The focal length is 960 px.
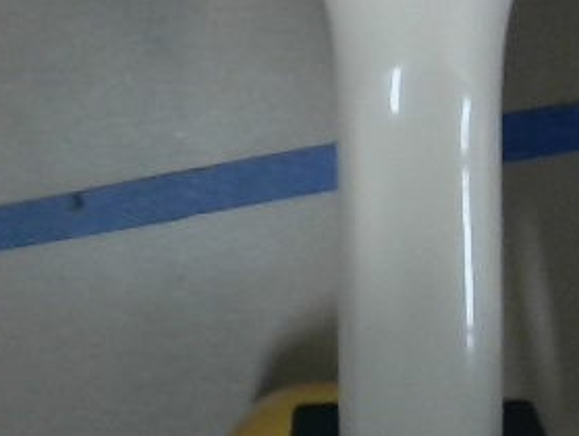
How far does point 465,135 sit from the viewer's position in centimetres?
12.3

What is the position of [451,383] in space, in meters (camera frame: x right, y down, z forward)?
(0.021, 0.022, 0.128)

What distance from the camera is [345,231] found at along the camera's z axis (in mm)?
131

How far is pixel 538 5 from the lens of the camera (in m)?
0.174

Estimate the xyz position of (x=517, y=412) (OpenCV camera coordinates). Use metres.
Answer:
(0.037, 0.031, 0.157)

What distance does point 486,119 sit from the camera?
0.124 metres

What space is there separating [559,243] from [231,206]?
0.066 meters

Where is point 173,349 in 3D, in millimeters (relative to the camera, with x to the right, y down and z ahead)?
(-25, 28, 212)

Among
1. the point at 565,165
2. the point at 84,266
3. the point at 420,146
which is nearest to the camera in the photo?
the point at 420,146

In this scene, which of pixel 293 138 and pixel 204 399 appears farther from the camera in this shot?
pixel 204 399

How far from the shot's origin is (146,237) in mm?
203

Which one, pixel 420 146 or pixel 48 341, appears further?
pixel 48 341

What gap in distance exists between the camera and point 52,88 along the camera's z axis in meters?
0.193

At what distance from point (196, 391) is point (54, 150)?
61 mm

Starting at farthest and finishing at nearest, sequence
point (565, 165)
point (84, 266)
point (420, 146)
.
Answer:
1. point (84, 266)
2. point (565, 165)
3. point (420, 146)

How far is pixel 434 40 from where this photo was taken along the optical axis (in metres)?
0.120

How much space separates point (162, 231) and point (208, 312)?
0.020 m

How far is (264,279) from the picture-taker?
20.3 cm

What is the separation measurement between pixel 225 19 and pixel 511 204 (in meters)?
0.067

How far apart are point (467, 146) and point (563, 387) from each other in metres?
0.098

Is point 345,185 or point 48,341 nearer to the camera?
point 345,185

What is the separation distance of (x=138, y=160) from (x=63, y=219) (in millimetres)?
21

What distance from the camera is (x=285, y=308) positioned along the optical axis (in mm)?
205
